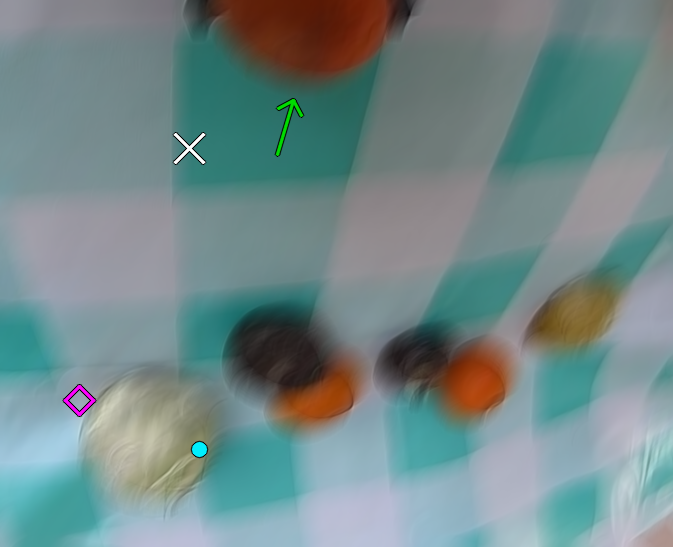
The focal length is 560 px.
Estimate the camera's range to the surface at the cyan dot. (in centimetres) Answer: Approx. 24 cm
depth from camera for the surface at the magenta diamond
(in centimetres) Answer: Approx. 24 cm
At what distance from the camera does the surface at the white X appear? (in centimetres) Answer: Approx. 15 cm
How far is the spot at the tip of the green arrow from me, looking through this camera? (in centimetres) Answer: Approx. 15 cm
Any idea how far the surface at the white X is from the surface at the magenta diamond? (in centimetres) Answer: Approx. 16 cm
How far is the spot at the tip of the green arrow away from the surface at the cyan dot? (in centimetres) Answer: Approx. 17 cm
